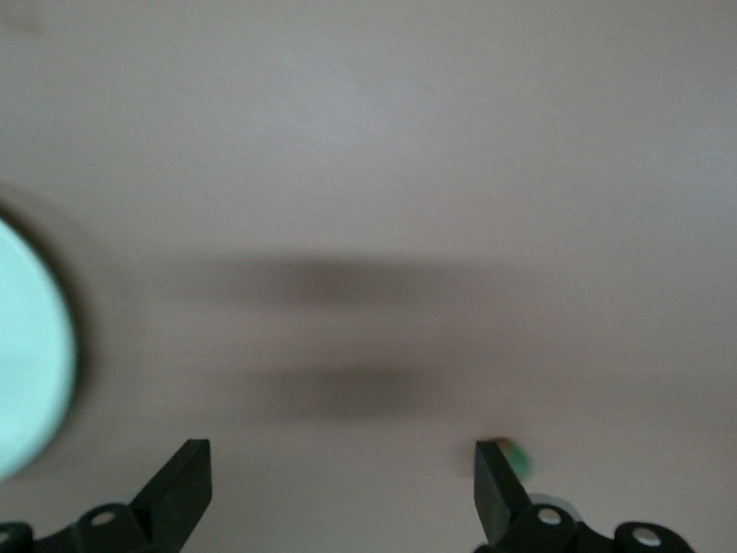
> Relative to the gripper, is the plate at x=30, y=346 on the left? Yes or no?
yes
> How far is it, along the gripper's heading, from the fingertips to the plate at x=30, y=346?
109 millimeters from the fingertips.
